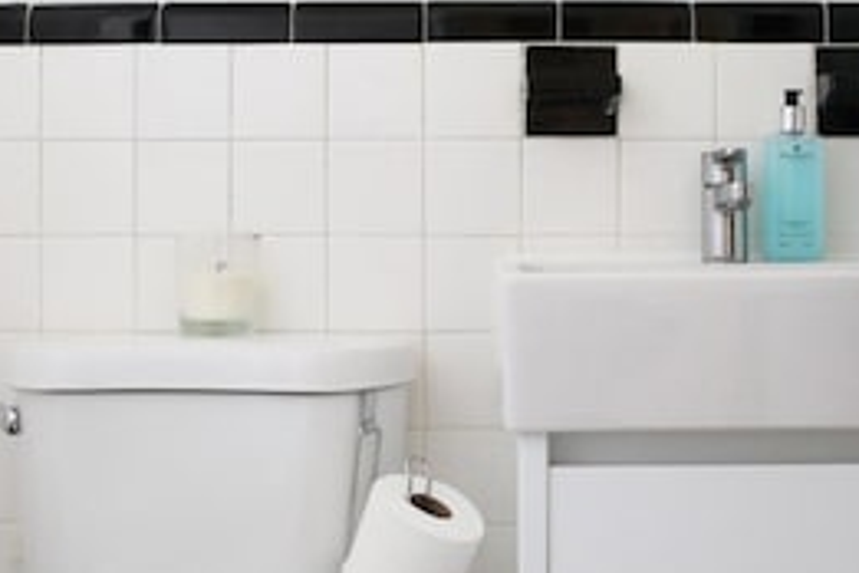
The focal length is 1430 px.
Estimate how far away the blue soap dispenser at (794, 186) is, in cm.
170.2
